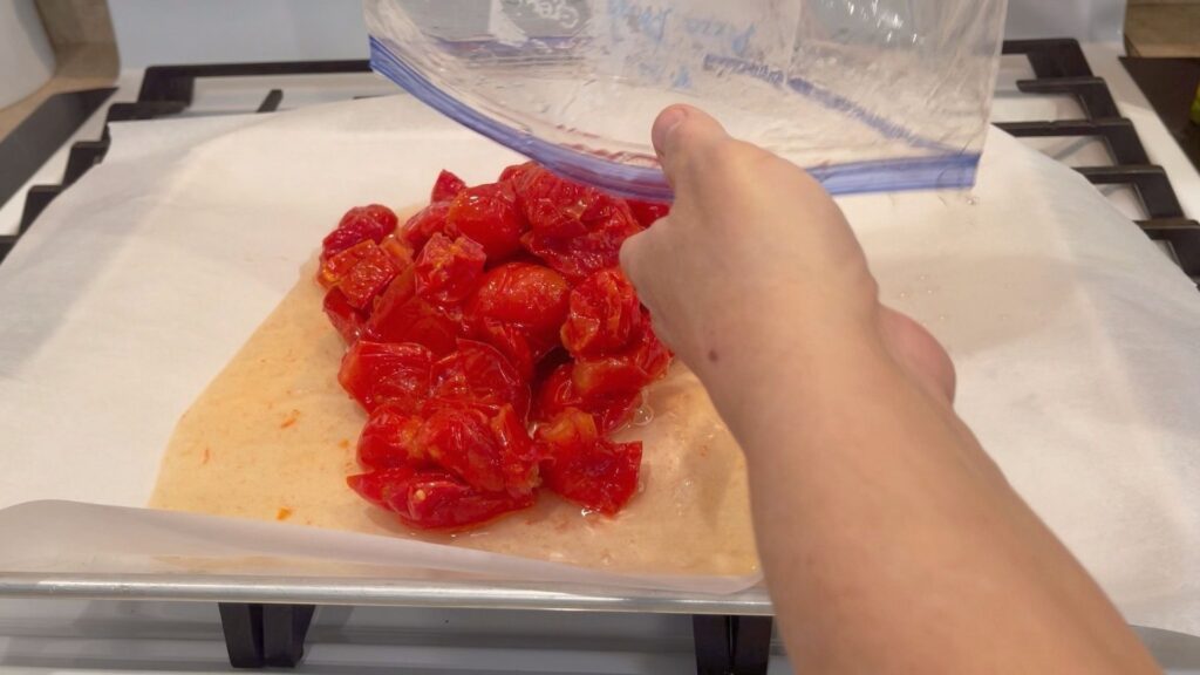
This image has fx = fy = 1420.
The longest side of the blue zipper seal is approximately 25 cm.
